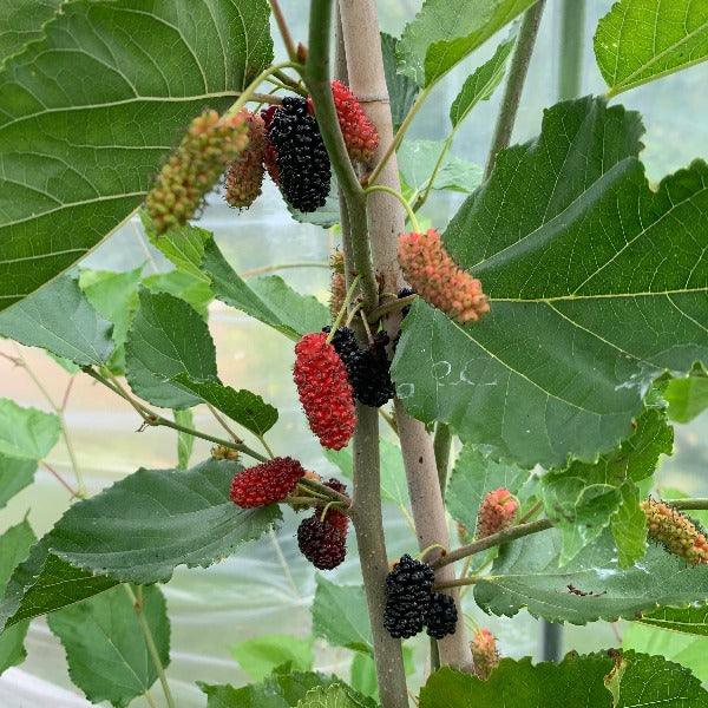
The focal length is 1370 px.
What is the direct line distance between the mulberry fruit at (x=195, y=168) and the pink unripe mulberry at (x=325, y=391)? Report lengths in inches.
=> About 3.2 in.
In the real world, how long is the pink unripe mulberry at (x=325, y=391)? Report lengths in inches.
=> About 1.1 in.
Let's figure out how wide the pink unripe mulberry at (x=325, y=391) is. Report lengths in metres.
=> About 0.013 m.
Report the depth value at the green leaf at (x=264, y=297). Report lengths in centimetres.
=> About 46.1 cm.
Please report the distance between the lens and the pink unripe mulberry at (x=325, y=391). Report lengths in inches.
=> About 13.2 in.
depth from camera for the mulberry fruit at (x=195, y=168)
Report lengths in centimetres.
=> About 27.5 cm.
